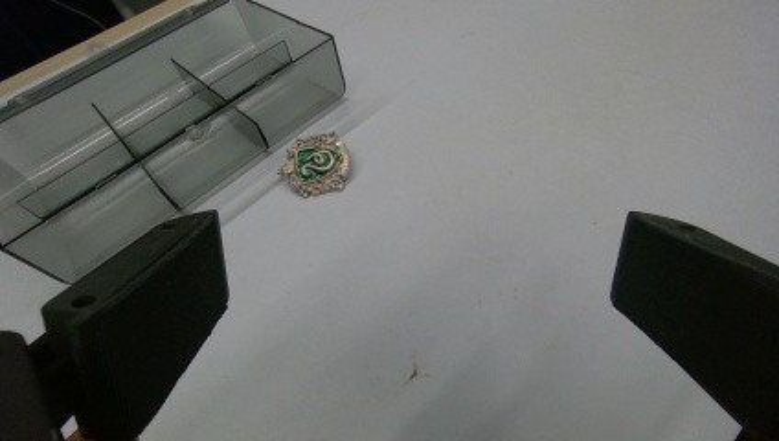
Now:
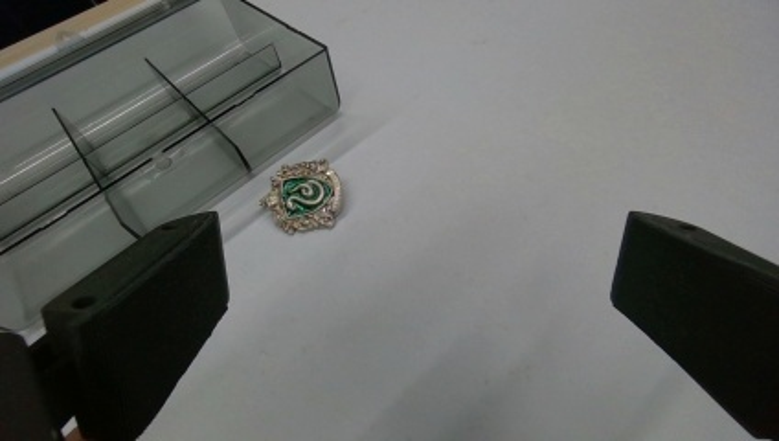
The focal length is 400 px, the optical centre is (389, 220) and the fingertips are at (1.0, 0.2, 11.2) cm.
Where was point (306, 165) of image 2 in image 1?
[317, 138]
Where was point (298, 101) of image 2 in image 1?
[307, 90]
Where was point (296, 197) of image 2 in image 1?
[310, 165]
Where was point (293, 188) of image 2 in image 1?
[306, 157]
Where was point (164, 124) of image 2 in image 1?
[189, 113]
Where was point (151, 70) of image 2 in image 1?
[177, 69]
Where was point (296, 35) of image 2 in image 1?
[305, 29]
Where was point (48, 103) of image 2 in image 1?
[87, 100]
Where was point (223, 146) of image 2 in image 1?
[242, 128]
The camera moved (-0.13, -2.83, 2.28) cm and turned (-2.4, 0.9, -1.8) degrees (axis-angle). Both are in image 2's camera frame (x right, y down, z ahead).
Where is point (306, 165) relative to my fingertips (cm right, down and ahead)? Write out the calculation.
In image 1: (317, 138)
Lens distortion: small
With the camera's turn undone = (317, 138) rotated by (2.4, -0.9, 1.8) degrees = (313, 118)
Shift in y = 118 - 165 = -47 px
Pixels from centre = 118 - 220 = -102 px
Depth = (focal length * move down - pixels from centre * move ahead) / shift = (400 * (-2.83) - (-102) * 2.28) / (-47) = (-1132 - (-232.56)) / (-47) = -899.44 / (-47) = 19.1 cm
Right of the camera = (x - centre x) * depth / focal length = (306 - 389) * 19.1 / 400 = -4.0 cm
Down from the camera = (y - centre y) * depth / focal length = (165 - 220) * 19.1 / 400 = -2.6 cm
Offset = (right, down, depth) - fingertips = (-4.0, -2.6, 19.1) - (1.0, 0.2, 11.2) = (-5.0, -2.8, 7.9) cm
Between the fingers? no
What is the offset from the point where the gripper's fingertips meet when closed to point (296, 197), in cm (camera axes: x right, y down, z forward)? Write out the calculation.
In image 1: (310, 165)
Lens distortion: small
With the camera's turn undone = (310, 165) rotated by (2.4, -0.9, 1.8) degrees = (305, 145)
Shift in y = 145 - 197 = -52 px
Pixels from centre = 145 - 220 = -75 px
Depth = (focal length * move down - pixels from centre * move ahead) / shift = (400 * (-2.83) - (-75) * 2.28) / (-52) = (-1132 - (-171)) / (-52) = -961 / (-52) = 18.5 cm
Right of the camera = (x - centre x) * depth / focal length = (296 - 389) * 18.5 / 400 = -4.3 cm
Down from the camera = (y - centre y) * depth / focal length = (197 - 220) * 18.5 / 400 = -1.1 cm
Offset = (right, down, depth) - fingertips = (-4.3, -1.1, 18.5) - (1.0, 0.2, 11.2) = (-5.3, -1.3, 7.3) cm
Between the fingers? no
